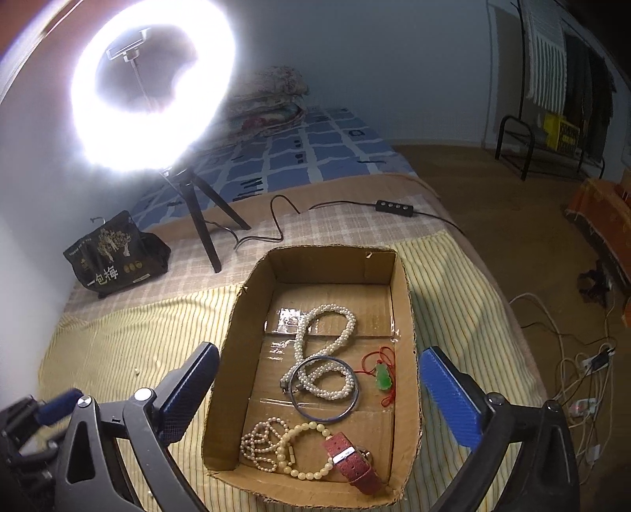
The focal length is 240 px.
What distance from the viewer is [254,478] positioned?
0.525 ft

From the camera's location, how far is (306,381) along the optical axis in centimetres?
23.2

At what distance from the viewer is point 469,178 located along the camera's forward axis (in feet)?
3.672

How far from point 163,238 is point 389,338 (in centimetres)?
53.2

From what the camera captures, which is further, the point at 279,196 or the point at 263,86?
the point at 263,86

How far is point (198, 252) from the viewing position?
0.432m

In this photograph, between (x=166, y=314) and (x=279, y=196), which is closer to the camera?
(x=166, y=314)

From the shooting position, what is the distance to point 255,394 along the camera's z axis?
0.240 m

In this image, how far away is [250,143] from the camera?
906 mm

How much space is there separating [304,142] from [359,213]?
0.545m

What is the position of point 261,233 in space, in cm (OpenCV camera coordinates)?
(-10.2, -7.4, 43.4)

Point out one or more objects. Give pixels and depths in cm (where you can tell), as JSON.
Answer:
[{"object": "cream bead bracelet", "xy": [304, 472]}, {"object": "thin pearl strand", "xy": [256, 441]}, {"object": "tripod", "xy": [203, 232], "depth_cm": 37.0}, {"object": "open cardboard box", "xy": [407, 315], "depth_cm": 22.7}, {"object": "pearl necklace", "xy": [342, 315]}, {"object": "blue bangle", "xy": [347, 410]}]

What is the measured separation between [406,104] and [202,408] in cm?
181.5

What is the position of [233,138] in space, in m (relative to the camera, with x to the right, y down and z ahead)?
(-0.378, -0.614, 0.927)

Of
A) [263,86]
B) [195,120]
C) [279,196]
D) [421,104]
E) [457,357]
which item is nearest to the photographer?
[457,357]

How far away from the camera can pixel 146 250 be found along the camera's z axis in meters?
0.363

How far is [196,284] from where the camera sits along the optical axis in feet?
1.231

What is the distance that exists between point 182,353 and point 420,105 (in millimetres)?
1830
